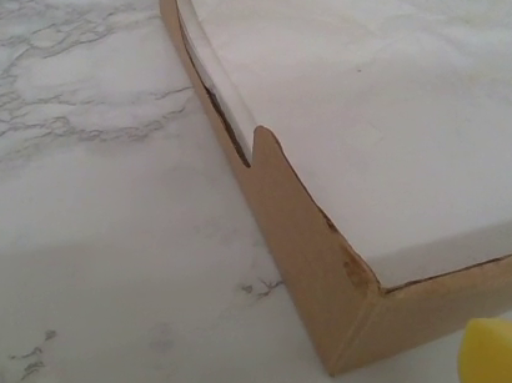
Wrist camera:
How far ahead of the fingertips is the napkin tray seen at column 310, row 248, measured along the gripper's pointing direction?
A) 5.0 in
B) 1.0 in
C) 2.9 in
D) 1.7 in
D) 1.7 in

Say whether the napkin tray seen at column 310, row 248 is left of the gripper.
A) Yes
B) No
B) No

